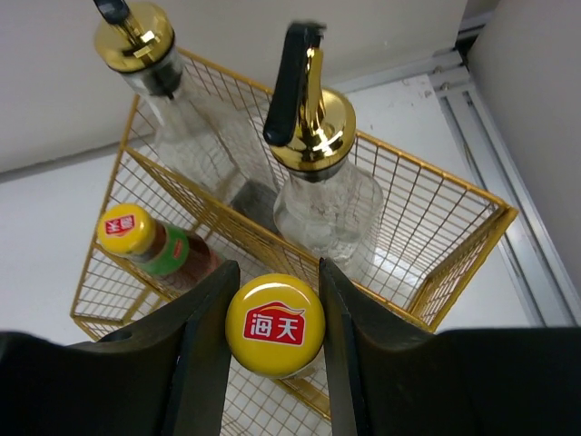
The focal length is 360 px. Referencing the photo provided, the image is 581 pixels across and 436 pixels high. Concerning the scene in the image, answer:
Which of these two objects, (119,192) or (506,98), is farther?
(119,192)

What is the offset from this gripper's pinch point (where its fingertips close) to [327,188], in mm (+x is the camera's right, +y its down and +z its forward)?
(21, -34, 18)

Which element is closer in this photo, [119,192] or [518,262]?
[518,262]

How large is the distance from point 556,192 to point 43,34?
22.91 inches

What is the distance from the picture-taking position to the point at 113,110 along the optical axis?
48.6 centimetres

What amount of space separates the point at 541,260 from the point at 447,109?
0.22 meters

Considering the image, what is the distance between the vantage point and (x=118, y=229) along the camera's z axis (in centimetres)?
21.5

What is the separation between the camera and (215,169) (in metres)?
0.24

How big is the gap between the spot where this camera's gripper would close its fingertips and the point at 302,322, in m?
0.04

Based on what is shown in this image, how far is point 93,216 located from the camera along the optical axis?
49.5 centimetres

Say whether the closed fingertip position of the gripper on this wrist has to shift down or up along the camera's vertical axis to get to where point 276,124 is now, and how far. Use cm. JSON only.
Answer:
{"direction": "up", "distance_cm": 4.8}

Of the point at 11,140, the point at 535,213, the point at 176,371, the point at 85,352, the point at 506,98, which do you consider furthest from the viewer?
the point at 11,140

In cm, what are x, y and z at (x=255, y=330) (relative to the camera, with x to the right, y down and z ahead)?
(-1.1, 3.4, 11.1)

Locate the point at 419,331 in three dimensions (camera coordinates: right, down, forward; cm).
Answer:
(2.7, 2.4, 7.6)

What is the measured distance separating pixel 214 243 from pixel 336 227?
0.27 m

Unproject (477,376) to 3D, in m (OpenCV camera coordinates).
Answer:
(0.016, 0.014, 0.031)

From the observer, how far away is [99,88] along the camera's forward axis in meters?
0.45

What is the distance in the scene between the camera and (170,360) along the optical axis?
64 mm

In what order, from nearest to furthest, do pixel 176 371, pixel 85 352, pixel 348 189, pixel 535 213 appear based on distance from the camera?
pixel 85 352 < pixel 176 371 < pixel 348 189 < pixel 535 213

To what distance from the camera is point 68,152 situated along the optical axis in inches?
21.32

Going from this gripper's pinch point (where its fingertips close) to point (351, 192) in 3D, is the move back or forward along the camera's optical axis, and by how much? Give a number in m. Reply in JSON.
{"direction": "forward", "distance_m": 0.034}

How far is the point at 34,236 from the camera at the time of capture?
0.50 metres

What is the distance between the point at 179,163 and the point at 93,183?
1.156ft

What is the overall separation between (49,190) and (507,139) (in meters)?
0.64

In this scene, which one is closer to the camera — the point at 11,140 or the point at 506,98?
the point at 506,98

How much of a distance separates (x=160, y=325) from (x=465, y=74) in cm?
55.2

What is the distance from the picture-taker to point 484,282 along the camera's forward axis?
38.9cm
